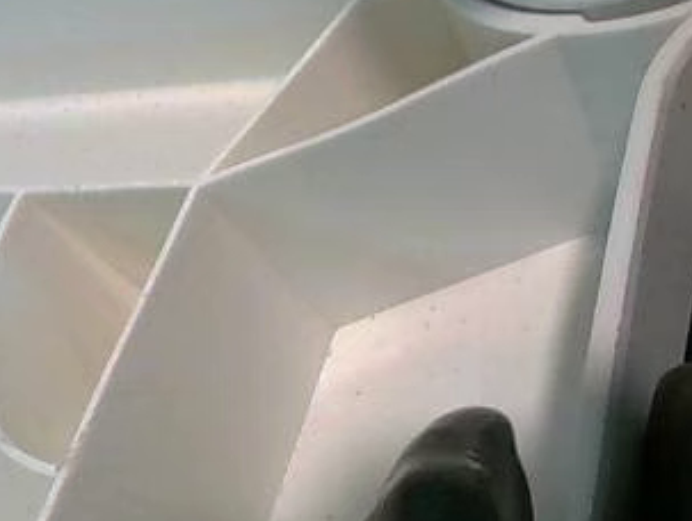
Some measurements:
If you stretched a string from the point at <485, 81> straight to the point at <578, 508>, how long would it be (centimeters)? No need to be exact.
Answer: 6 cm
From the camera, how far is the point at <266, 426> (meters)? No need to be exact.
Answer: 0.14 m
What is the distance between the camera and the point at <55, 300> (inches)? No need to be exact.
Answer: 6 in
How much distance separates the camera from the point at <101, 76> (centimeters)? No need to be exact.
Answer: 23 cm
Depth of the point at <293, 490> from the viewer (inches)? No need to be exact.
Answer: 6 in
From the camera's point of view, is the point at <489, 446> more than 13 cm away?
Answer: No
